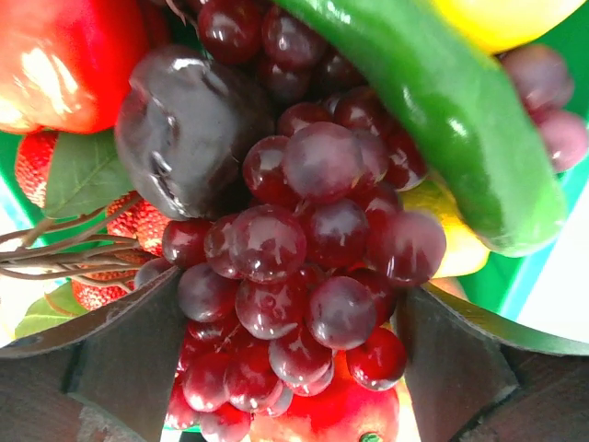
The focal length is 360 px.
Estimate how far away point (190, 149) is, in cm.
10.5
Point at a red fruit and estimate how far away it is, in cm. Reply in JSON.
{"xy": [64, 55], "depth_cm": 11.1}
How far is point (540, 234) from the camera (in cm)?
10.4
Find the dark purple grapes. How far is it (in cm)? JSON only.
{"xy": [304, 249], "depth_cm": 9.4}
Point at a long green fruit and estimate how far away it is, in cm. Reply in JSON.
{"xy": [451, 110], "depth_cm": 8.8}
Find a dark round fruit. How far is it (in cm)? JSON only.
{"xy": [184, 129], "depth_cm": 10.4}
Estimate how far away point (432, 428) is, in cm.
9.9
